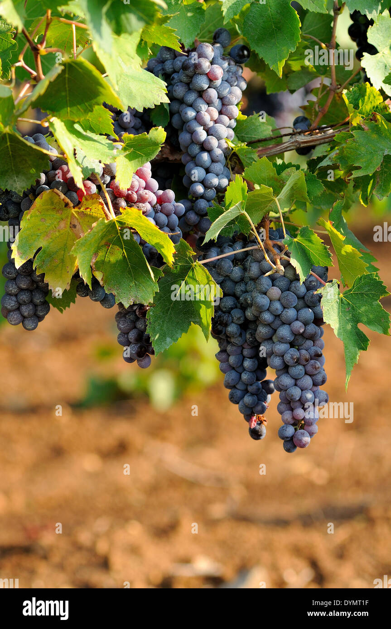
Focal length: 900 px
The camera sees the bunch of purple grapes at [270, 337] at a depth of 829 millimetres.
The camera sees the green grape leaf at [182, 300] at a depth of 821 millimetres.
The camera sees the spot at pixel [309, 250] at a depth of 804 millimetres.
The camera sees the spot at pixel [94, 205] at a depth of 772 millimetres.
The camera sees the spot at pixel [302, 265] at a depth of 795 millimetres.
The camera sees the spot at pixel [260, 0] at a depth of 846 millimetres.
